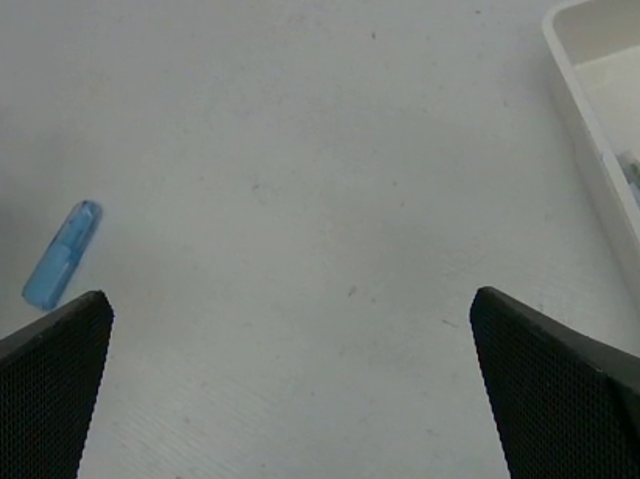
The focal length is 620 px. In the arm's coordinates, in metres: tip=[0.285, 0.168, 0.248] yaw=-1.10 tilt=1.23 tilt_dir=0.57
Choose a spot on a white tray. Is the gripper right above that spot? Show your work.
White tray: pixel (597, 128)
Going straight down, the gripper lands at: (413, 371)
Gap right in the picture ≈ 0.110 m
Gap up in the picture ≈ 0.115 m
Picture right, in the arm's axes = (cos(yaw), sin(yaw)) = (cos(-1.10), sin(-1.10)) = (0.454, -0.891)
Picture up, in the arm's axes = (-sin(yaw), cos(yaw)) = (0.891, 0.454)
Move = gap right × picture right + gap up × picture up = 0.110 × (0.454, -0.891) + 0.115 × (0.891, 0.454) = (0.152, -0.046) m
Goal = tip + move = (0.285, 0.168) + (0.152, -0.046) = (0.437, 0.122) m
Length of the move = √(0.152² + (-0.046)²) = 0.159 m
Lined up (within 0.02 m)? 0.159 ≥ 0.02, so no
